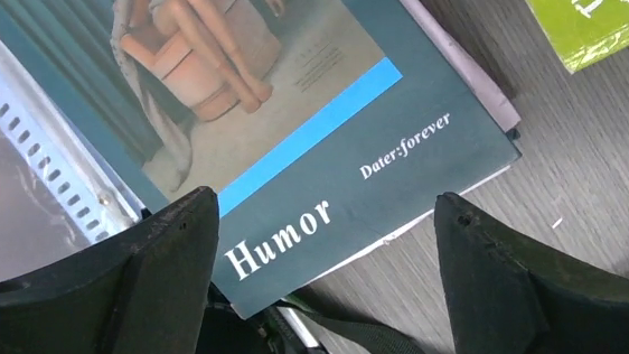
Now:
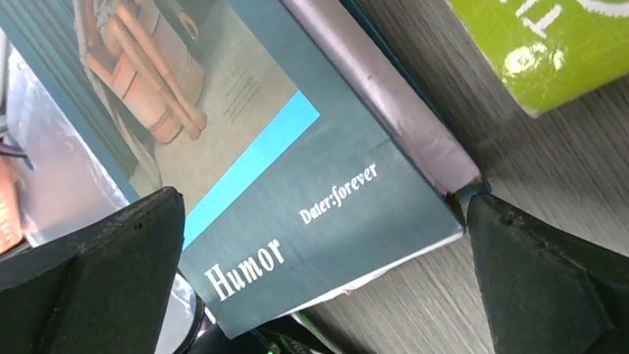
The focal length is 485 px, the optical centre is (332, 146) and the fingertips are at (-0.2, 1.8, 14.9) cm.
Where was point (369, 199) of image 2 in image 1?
[437, 145]
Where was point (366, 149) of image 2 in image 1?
[444, 101]
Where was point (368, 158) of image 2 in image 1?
[444, 109]
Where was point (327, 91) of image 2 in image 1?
[414, 55]
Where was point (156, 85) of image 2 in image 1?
[215, 62]
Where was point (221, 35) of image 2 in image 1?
[310, 11]
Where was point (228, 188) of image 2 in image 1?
[281, 157]
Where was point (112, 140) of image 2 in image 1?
[129, 125]
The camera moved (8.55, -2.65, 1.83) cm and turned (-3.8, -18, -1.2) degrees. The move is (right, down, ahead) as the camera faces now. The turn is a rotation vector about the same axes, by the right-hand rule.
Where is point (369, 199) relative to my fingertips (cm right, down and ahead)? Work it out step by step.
In image 1: (437, 145)
Lens distortion: small
Corrected for the turn = (437, 145) rotated by (3.8, 18, 1.2) degrees = (615, 115)
Shift in x = 615 - 369 = 246 px
Pixels from centre = 615 - 332 = 283 px
Depth = (focal length × move right - pixels from centre × move ahead) / shift = (485 × 8.55 - 283 × 1.83) / 246 = (4146.75 - 517.89) / 246 = 3628.86 / 246 = 14.8 cm
Right of the camera = (x - centre x) × depth / focal length = (369 - 332) × 14.8 / 485 = 1.1 cm
Down from the camera = (y - centre y) × depth / focal length = (199 - 146) × 14.8 / 485 = 1.6 cm
Offset = (right, down, depth) - fingertips = (1.1, 1.6, 14.8) - (-0.2, 1.8, 14.9) = (1.3, -0.2, -0.1) cm
Would the fingertips close on that exact spot? yes
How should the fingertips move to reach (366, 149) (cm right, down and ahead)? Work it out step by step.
In image 1: (444, 101)
Lens distortion: small
Corrected for the turn = (444, 101) rotated by (3.8, 18, 1.2) degrees = (627, 64)
Shift in x = 627 - 366 = 261 px
Pixels from centre = 627 - 332 = 295 px
Depth = (focal length × move right - pixels from centre × move ahead) / shift = (485 × 8.55 - 295 × 1.83) / 261 = (4146.75 - 539.85) / 261 = 3606.9 / 261 = 13.8 cm
Right of the camera = (x - centre x) × depth / focal length = (366 - 332) × 13.8 / 485 = 1.0 cm
Down from the camera = (y - centre y) × depth / focal length = (149 - 146) × 13.8 / 485 = 0.1 cm
Offset = (right, down, depth) - fingertips = (1.0, 0.1, 13.8) - (-0.2, 1.8, 14.9) = (1.2, -1.7, -1.1) cm
Would the fingertips close on that exact spot? no
